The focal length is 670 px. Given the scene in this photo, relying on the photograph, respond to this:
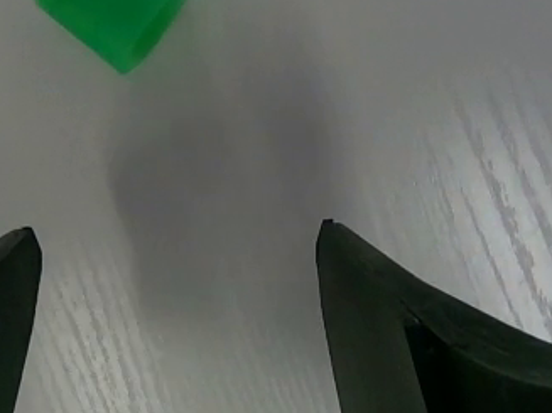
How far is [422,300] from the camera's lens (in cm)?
10.1

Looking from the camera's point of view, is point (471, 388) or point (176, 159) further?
point (176, 159)

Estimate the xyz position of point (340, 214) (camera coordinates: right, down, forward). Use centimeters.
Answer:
(1.6, 0.2, 17.6)

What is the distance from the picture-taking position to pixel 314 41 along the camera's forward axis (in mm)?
171

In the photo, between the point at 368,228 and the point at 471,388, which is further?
the point at 368,228

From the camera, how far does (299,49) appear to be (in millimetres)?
171

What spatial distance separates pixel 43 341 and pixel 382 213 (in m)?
0.101

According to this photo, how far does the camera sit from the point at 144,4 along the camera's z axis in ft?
0.525

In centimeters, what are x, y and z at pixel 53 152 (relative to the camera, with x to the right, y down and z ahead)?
(-6.2, -1.5, 17.9)

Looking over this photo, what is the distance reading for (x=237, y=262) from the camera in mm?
180

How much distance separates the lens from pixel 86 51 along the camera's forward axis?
6.88 inches

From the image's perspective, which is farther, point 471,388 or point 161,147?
point 161,147

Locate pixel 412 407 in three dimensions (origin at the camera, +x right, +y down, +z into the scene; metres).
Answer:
(0.017, 0.025, 0.086)

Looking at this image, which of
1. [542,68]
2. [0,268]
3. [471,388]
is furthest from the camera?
[542,68]

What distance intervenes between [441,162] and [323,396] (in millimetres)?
69

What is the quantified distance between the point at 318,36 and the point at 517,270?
77mm

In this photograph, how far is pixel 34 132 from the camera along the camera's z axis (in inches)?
7.04

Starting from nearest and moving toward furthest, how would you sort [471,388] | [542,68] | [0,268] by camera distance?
[471,388] → [0,268] → [542,68]

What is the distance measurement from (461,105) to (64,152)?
10.5 cm

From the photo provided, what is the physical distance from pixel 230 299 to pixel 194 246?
0.055 feet

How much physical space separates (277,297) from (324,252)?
1.65 inches

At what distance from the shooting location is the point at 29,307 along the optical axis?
137 millimetres

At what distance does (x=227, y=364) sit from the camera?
0.184 m
